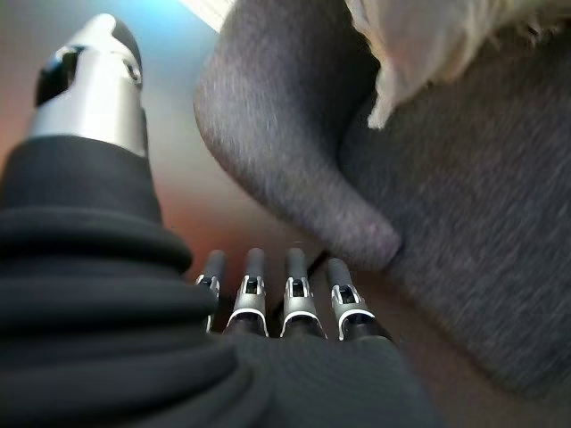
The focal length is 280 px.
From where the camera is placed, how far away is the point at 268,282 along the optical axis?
1093 mm

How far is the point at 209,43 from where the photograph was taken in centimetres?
76.7

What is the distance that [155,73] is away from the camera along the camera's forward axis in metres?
0.762

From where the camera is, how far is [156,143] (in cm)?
82.0
